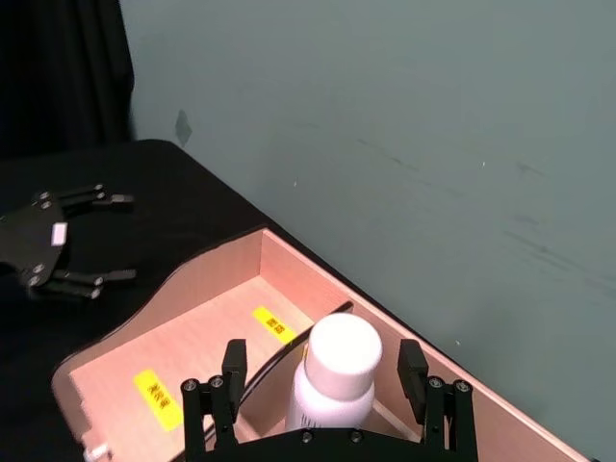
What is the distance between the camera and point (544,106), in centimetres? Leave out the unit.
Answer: 28.9
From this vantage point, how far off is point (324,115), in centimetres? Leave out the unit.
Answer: 46.1
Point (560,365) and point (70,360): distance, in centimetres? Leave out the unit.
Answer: 40.4
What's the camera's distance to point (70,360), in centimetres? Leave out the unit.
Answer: 25.8
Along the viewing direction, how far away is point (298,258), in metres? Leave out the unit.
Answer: 0.315
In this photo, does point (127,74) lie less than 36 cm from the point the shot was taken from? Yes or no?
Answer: no
